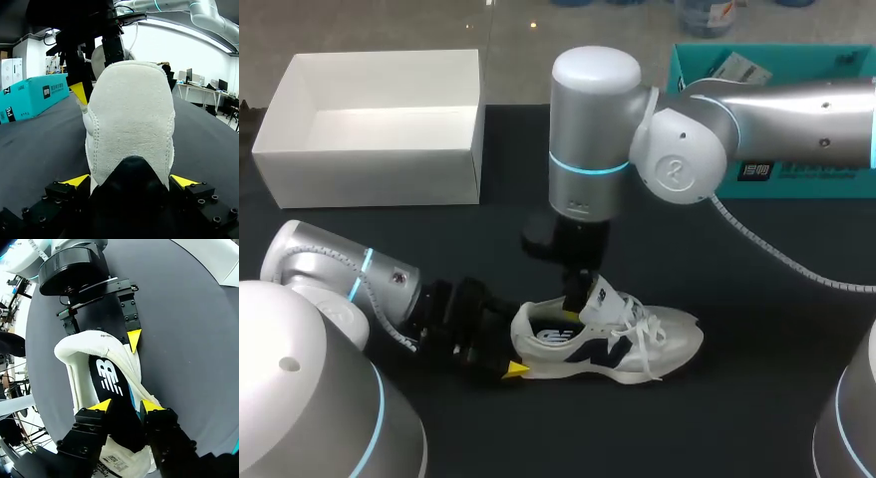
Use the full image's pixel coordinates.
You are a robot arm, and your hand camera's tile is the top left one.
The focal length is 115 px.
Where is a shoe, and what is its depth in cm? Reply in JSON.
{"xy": [131, 109], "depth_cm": 7.1}
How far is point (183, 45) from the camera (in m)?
2.47
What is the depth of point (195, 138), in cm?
21.4
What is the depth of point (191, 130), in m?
0.25
